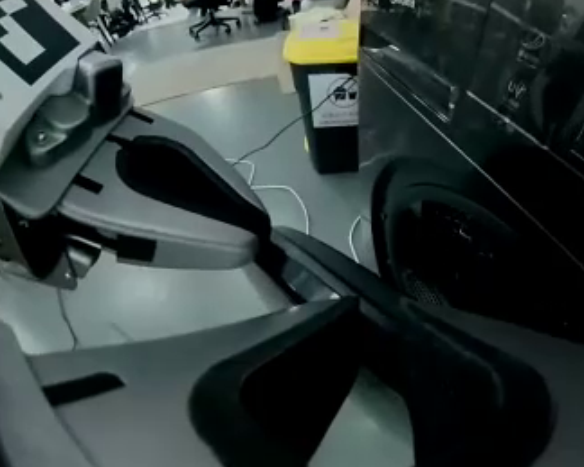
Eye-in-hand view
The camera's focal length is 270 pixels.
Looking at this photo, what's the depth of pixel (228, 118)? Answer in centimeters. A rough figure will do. Approximately 162cm.
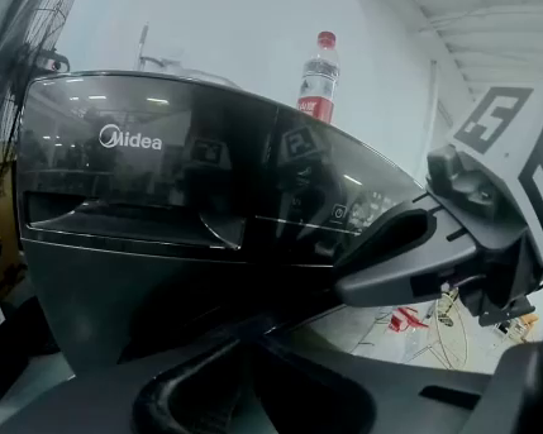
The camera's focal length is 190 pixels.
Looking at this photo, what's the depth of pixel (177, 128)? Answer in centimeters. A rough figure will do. Approximately 12cm.
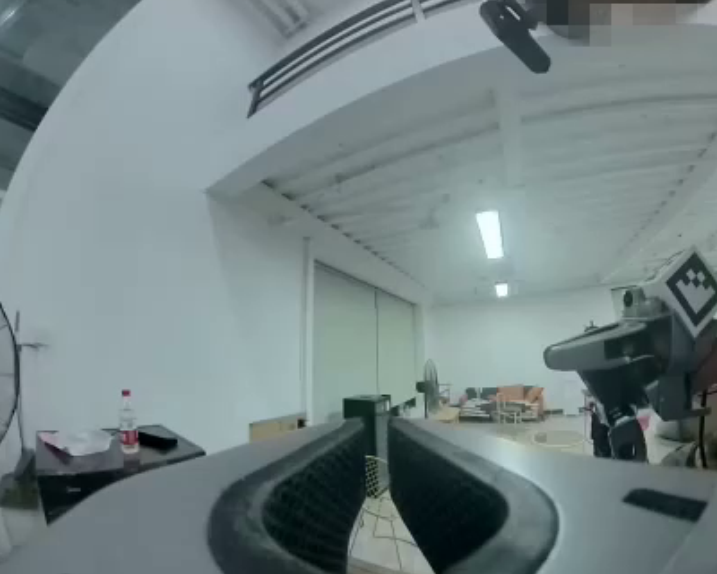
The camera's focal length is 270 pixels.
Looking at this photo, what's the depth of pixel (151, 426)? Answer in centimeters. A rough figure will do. Approximately 104cm.
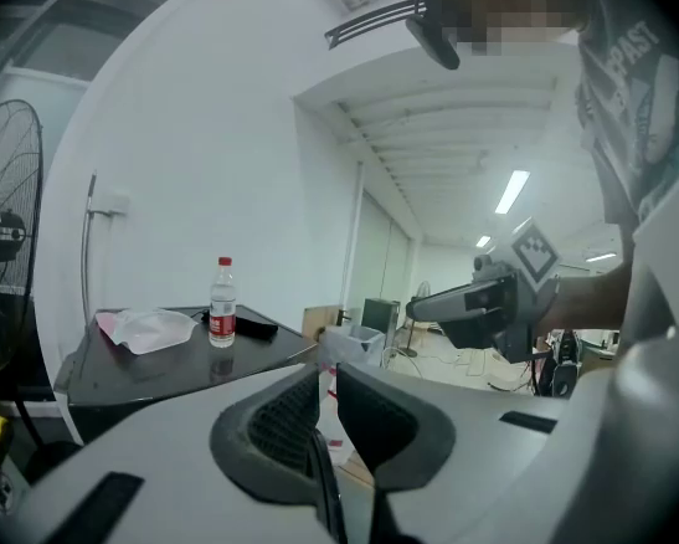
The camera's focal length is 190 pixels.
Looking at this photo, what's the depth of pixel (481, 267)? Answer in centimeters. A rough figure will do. Approximately 23cm.
